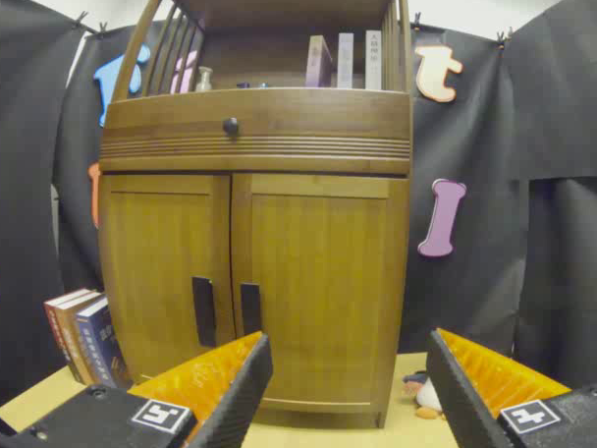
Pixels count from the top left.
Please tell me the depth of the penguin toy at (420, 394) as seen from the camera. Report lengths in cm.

Close to 61cm.

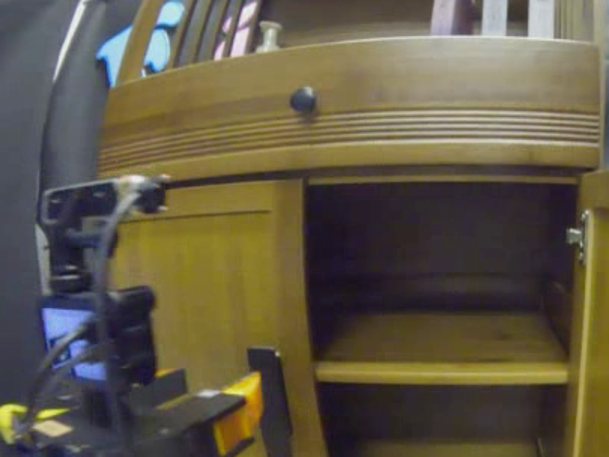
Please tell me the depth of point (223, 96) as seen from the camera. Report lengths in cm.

Close to 54cm.

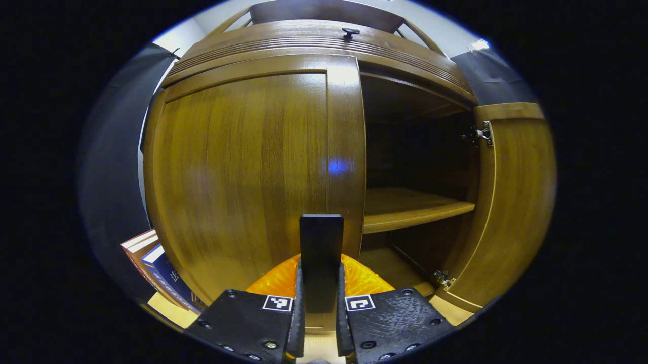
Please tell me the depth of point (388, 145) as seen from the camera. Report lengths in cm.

Close to 52cm.

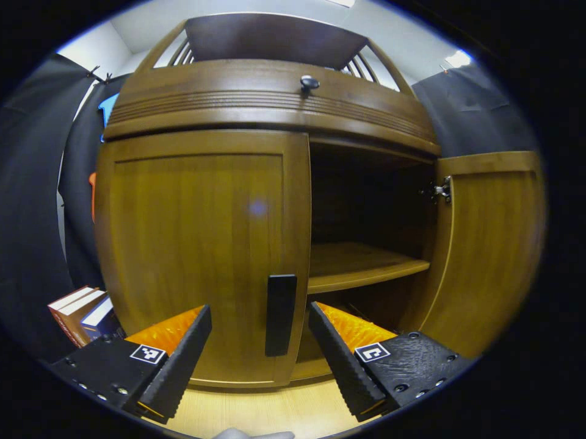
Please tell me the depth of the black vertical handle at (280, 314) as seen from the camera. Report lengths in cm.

Close to 20cm.

